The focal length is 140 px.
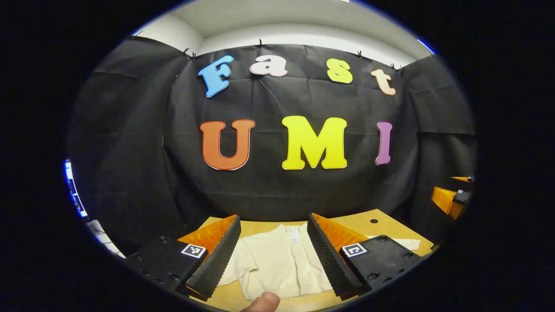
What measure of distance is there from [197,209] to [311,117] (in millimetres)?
874

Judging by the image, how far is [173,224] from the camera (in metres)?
0.621

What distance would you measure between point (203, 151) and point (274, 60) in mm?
756

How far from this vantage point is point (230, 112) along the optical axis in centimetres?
67.1

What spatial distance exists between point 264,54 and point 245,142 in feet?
2.265

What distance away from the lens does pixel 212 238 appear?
0.087 metres

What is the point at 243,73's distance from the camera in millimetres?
662

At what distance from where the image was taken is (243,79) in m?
0.663

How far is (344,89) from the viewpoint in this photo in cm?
66.5

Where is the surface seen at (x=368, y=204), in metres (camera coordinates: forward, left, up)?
(0.690, -0.576, -0.325)

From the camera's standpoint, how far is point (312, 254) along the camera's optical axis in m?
0.403

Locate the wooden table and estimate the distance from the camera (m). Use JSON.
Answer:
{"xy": [347, 218], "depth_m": 0.653}

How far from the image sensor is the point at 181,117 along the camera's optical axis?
644 mm

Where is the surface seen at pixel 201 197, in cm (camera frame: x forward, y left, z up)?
(67.6, 43.0, -24.9)

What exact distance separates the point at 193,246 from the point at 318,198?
0.694m

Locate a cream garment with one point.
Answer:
(277,264)

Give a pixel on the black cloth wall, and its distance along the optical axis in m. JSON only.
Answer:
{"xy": [277, 191], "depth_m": 0.673}
